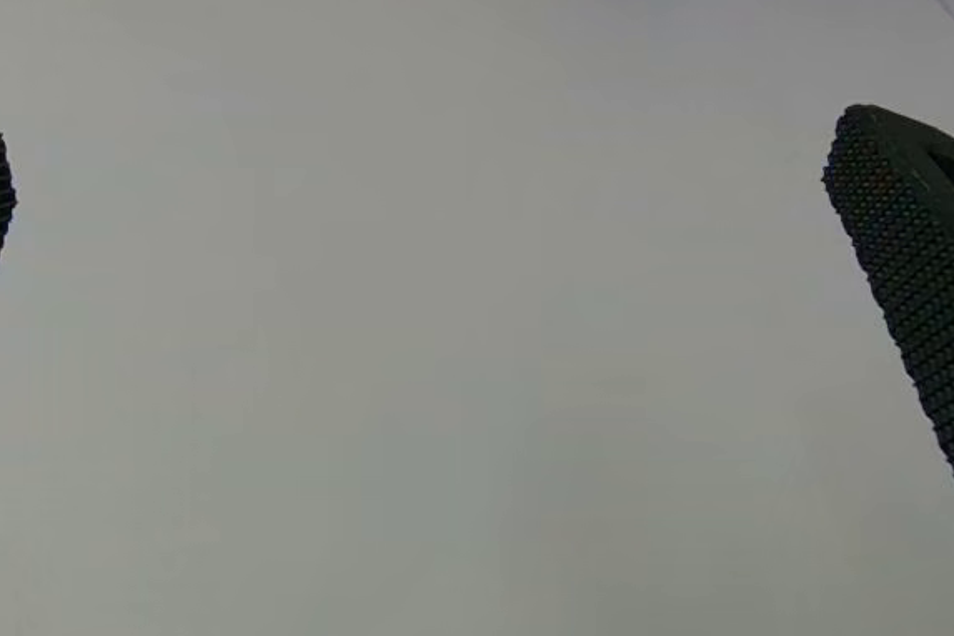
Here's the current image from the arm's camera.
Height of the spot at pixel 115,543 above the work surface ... 0.0 centimeters
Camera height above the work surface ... 21.2 centimeters
